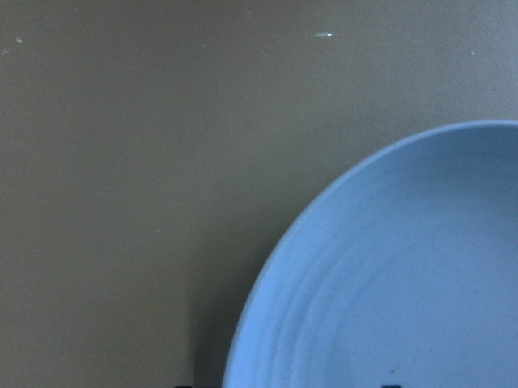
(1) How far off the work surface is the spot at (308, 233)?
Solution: Its height is 0.020 meters.
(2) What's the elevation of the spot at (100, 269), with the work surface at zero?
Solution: Its height is 0.000 meters.
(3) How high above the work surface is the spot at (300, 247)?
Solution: Its height is 0.019 meters.
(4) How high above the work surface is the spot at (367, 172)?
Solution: Its height is 0.021 meters.
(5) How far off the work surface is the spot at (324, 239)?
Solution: It's 0.016 meters up.
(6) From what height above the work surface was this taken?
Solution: The camera is at 0.160 meters.
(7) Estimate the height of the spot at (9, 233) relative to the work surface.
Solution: Its height is 0.000 meters.
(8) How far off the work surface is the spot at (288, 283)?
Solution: It's 0.018 meters up.
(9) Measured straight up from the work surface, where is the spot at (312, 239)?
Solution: Its height is 0.018 meters.
